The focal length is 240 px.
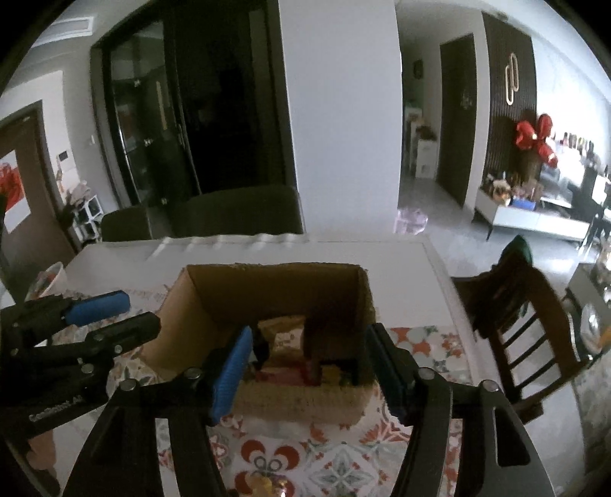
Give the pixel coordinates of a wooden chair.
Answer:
(511,318)

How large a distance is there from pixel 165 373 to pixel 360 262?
0.425 meters

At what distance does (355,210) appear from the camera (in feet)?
4.539

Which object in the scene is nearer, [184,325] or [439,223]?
[184,325]

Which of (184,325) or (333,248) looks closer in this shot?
(184,325)

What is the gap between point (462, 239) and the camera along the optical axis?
5.948 ft

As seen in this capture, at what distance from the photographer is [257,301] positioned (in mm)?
312

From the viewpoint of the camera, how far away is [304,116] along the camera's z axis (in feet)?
3.463

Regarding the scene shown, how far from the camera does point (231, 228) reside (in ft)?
2.165

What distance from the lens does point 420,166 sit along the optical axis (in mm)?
2914

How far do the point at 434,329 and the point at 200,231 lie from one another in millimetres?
669

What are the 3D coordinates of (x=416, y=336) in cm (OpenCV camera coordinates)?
(17.5, 11.9, 34.5)

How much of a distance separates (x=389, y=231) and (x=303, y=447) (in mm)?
1405

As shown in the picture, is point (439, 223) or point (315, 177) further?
point (439, 223)

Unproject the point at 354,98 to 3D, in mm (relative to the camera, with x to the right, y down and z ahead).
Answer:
(231, -835, 971)

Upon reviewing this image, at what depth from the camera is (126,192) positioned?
58.68 inches

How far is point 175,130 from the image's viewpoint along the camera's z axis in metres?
1.221

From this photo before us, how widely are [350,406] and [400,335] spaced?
0.671 ft
